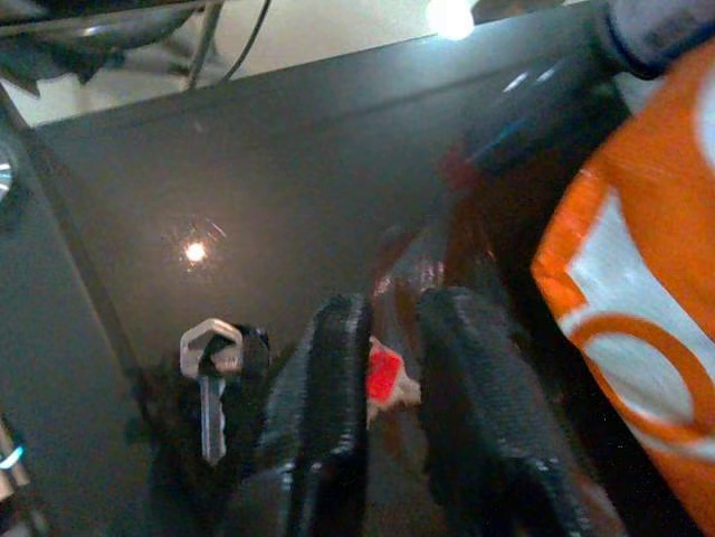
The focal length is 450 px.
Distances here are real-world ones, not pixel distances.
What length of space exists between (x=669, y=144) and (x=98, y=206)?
8.52 inches

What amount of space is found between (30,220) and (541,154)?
24.8 centimetres

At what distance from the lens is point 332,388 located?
6.6 centimetres

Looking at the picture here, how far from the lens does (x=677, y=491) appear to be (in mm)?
188

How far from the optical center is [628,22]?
0.270m

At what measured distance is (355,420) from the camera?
6.2 cm

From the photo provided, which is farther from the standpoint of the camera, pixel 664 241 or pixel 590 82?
pixel 590 82

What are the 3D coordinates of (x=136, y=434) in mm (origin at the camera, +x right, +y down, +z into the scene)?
(-77, 60, 157)

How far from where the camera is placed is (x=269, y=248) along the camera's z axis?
19.4 centimetres

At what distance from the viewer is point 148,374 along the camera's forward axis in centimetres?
16.4

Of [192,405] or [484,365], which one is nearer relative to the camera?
[484,365]

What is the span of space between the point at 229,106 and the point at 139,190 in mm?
57

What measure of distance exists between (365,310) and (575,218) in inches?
5.89

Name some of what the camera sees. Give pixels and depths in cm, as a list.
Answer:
- black table (223, 168): 19.8 cm
- silver key (210, 386): 15.8 cm

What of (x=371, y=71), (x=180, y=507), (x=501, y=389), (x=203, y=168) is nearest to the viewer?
(x=501, y=389)

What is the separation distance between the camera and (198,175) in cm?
19.3

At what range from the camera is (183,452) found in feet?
0.525

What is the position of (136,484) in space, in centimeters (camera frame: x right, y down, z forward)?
(-7.5, 7.6, 15.4)
